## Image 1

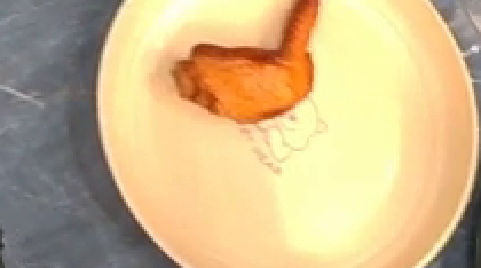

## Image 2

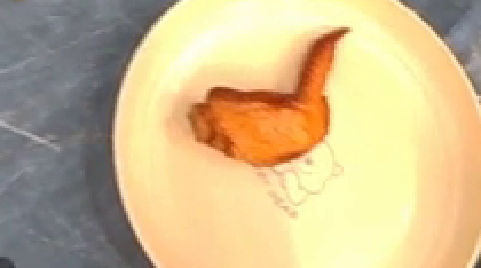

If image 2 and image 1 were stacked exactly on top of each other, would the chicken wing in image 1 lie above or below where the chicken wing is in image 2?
Above.

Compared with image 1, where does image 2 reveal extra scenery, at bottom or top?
Top.

